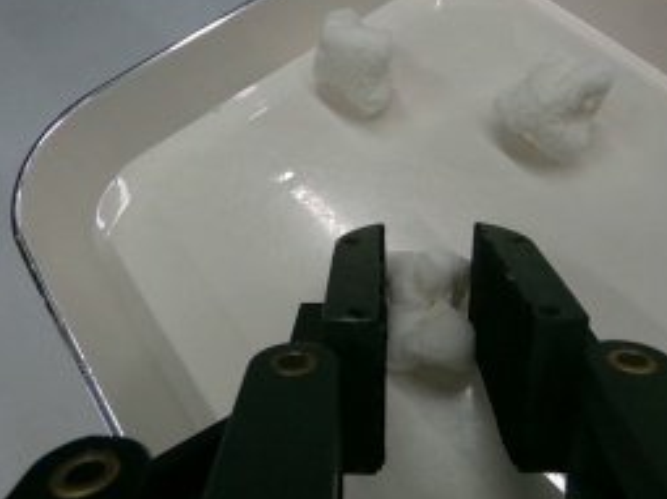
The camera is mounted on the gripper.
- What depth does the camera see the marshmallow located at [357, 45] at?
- 12.6 cm
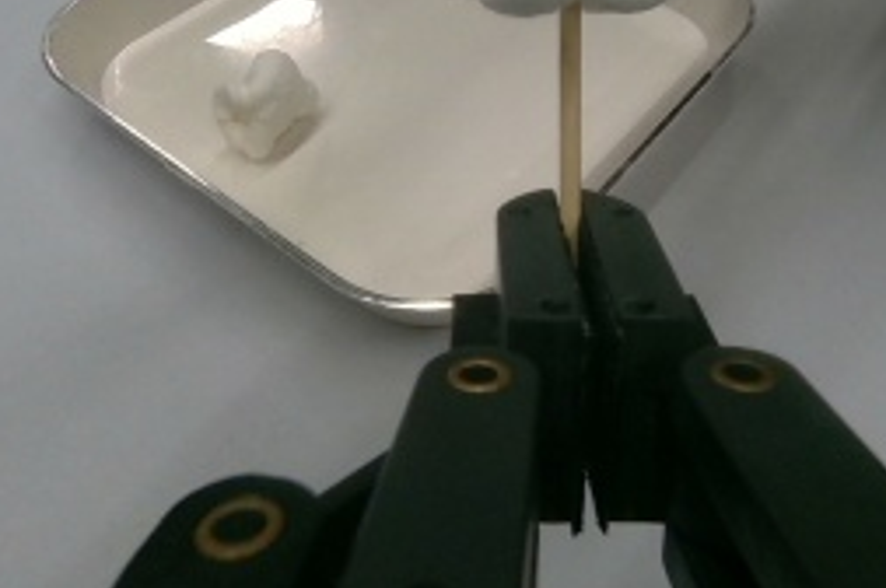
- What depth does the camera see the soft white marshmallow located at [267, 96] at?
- 18.1 cm
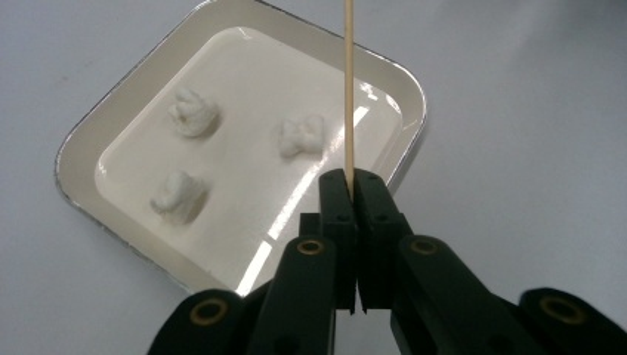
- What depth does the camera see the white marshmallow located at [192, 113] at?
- 16.5 cm
